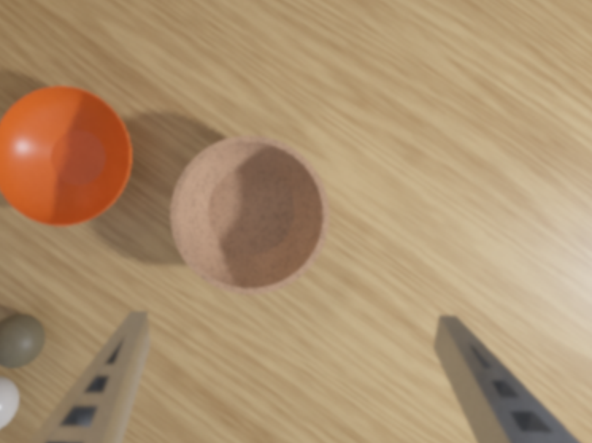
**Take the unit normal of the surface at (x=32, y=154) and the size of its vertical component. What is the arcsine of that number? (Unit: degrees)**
52 deg

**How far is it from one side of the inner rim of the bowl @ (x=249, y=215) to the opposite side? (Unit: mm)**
111 millimetres

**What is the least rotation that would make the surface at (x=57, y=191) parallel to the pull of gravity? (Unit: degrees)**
54 deg

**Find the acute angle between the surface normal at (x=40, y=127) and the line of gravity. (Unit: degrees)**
40 deg

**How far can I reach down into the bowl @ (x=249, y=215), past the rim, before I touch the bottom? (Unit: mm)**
44 millimetres

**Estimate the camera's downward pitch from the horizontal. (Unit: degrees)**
83 deg

